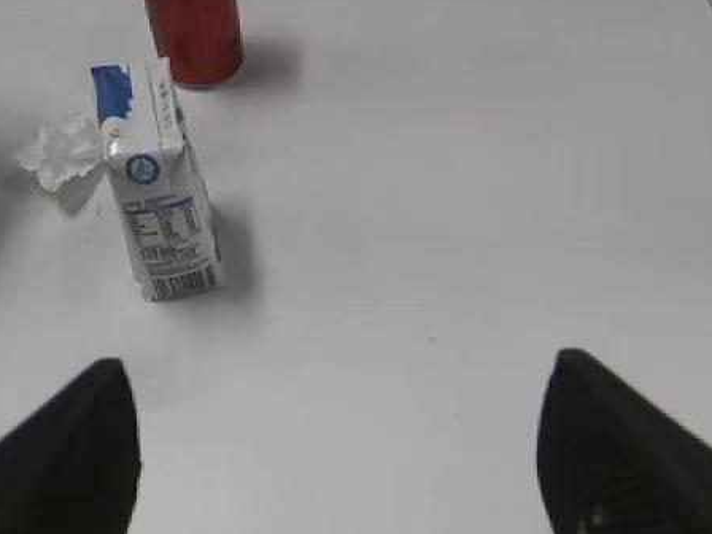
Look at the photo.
Straight-line distance, the carton near (x=162, y=194) to the spot at pixel (x=442, y=495) (cm)?
About 18 centimetres.

What's the depth of the spot at pixel (x=366, y=456) in this frame (cm)?
About 35 centimetres.

Measured from the camera, is the spot at pixel (x=89, y=224) farther than the carton near (x=162, y=194)?
Yes.

Estimate the distance from the camera to the spot at pixel (x=480, y=326). Give it in cm.
About 38 centimetres.

